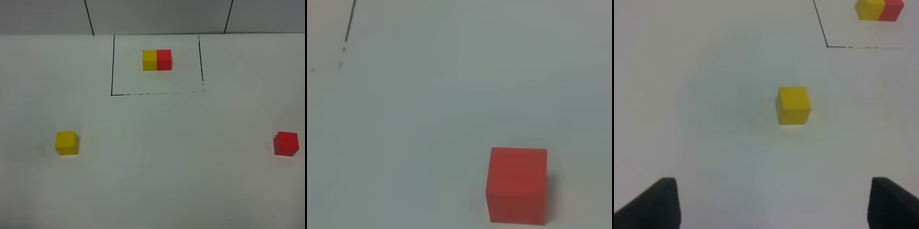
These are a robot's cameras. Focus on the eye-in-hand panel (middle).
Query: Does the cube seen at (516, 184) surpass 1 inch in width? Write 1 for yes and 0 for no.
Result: 1
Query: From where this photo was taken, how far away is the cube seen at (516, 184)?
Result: The camera is 14.6 inches from the cube seen at (516, 184).
